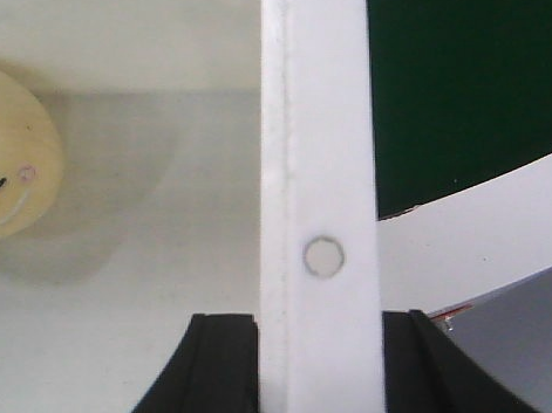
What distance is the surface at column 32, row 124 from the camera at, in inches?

It's roughly 11.2 inches from the lens.

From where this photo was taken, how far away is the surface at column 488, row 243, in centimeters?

The depth is 37.5 centimeters.

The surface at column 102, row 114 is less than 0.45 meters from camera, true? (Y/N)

Y

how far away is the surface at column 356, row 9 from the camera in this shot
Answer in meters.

It's 0.102 meters away.

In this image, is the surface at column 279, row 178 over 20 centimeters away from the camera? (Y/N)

N

